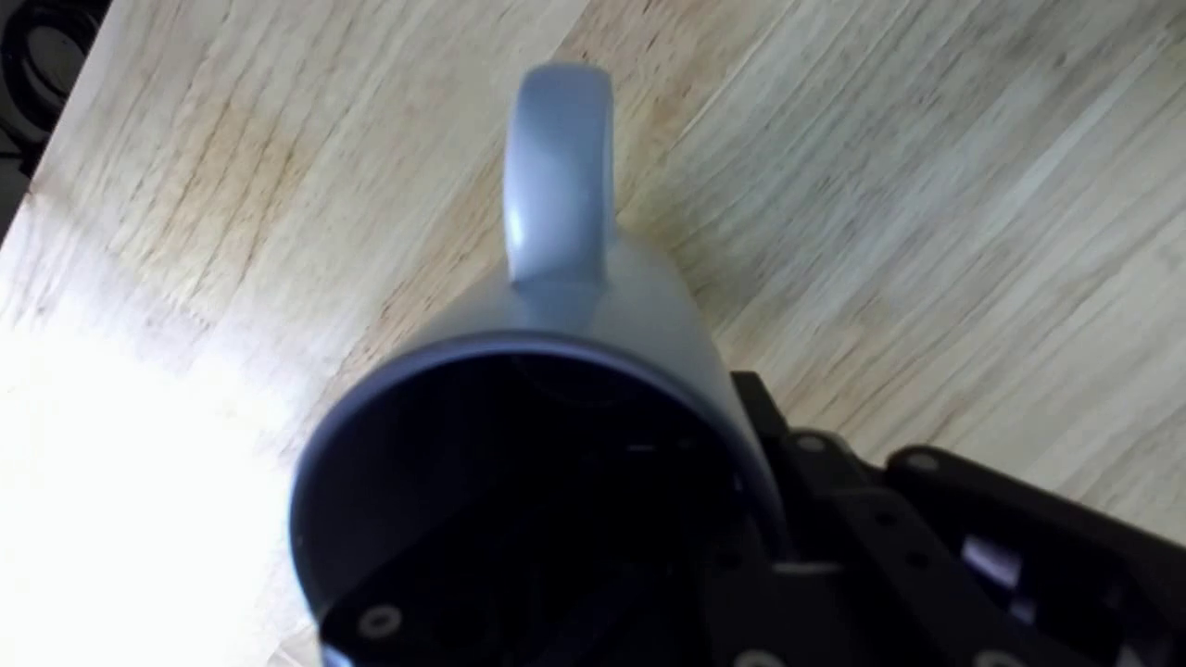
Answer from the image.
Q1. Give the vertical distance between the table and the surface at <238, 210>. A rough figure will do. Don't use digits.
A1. Zero millimetres.

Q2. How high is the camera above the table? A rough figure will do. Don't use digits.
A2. Two hundred fifty-four millimetres.

